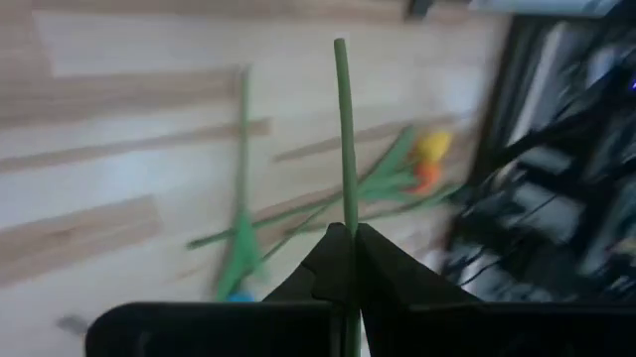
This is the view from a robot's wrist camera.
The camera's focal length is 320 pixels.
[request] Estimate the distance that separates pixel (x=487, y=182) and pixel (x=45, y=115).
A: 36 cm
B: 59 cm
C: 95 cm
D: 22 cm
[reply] B
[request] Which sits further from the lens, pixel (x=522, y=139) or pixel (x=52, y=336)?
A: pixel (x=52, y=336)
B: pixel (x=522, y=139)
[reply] B
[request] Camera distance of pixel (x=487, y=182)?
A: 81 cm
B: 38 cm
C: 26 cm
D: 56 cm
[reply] D
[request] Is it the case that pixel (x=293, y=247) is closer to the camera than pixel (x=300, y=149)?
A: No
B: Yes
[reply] A
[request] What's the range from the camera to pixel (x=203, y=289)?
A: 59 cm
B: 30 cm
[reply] B
